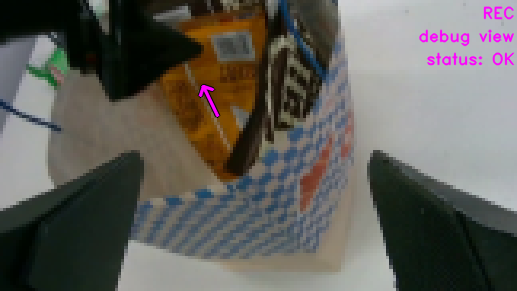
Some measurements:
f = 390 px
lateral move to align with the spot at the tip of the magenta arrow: Left: 5.5 centimeters.
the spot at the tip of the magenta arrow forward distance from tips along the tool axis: 20.3 centimeters.
